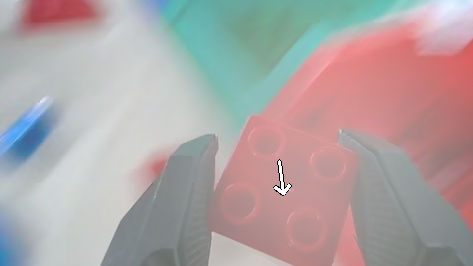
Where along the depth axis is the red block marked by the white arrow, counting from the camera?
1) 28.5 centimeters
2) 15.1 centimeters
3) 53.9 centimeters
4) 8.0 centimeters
4
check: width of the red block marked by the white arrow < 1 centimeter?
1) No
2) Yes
1
